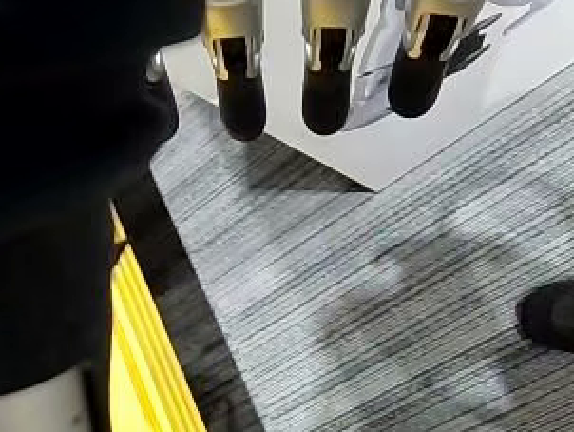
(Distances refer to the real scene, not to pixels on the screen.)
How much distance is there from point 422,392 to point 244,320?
0.218 metres

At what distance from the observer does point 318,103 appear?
16.3 cm

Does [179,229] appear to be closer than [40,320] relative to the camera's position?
No

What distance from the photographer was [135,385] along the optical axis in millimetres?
490

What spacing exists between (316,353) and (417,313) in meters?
0.122

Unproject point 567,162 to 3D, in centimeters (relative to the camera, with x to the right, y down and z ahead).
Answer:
(25.7, -4.8, 52.6)

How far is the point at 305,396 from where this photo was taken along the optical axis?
2.061 ft

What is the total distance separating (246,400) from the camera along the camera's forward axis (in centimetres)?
66.2

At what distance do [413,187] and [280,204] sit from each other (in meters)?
0.155

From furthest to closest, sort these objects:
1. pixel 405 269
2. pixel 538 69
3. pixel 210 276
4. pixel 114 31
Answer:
1. pixel 210 276
2. pixel 405 269
3. pixel 538 69
4. pixel 114 31

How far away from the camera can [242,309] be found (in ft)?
2.203

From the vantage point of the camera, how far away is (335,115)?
0.168 meters

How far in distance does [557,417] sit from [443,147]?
271 millimetres

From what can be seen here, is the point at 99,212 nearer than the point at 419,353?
Yes

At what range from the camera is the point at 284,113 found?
1.226ft

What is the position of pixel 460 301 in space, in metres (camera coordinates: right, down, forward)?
(0.169, 0.085, 0.559)

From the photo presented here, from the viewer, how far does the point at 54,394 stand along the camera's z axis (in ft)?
0.205

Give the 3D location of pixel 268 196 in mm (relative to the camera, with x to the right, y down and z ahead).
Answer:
(-22, -21, 663)

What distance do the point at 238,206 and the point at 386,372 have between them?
25.4 cm

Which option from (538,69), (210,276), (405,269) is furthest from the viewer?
(210,276)

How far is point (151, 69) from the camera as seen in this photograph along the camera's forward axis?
0.200 feet

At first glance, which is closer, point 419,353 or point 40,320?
point 40,320
